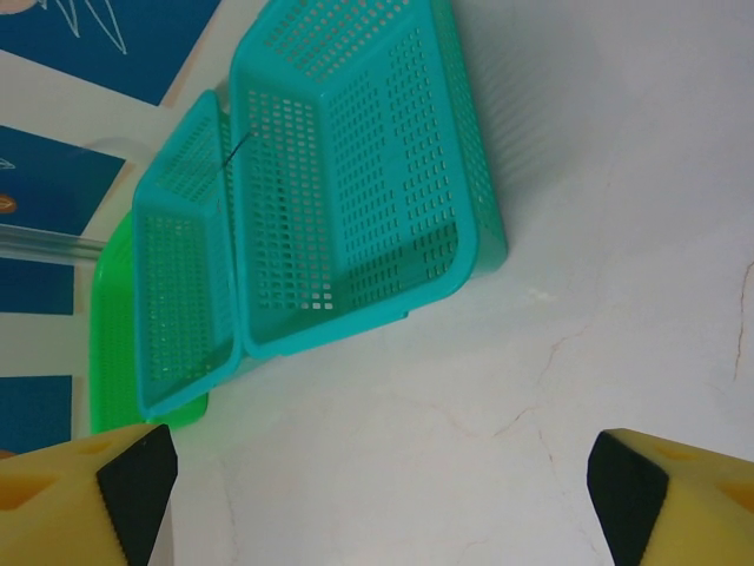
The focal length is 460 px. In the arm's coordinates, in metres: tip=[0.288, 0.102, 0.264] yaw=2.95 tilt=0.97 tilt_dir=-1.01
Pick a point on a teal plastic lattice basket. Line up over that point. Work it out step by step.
Teal plastic lattice basket: pixel (368, 217)
Going straight down, the gripper lands at: (682, 396)
Offset right in the picture: about -0.258 m
Offset up in the picture: about 0.167 m
Picture right, in the arm's axes = (cos(yaw), sin(yaw)) = (cos(2.95), sin(2.95)) = (-0.982, 0.190)
Picture up, in the arm's axes = (-sin(yaw), cos(yaw)) = (-0.190, -0.982)
Move = offset right * picture right + offset up * picture up = -0.258 * (-0.982, 0.190) + 0.167 * (-0.190, -0.982) = (0.222, -0.213) m
New position = tip + move = (0.288, 0.102) + (0.222, -0.213) = (0.510, -0.111) m
Length of the move = sqrt(0.222^2 + (-0.213)^2) = 0.308 m
Lined up already (within 0.02 m)? 0.308 >= 0.02, so no
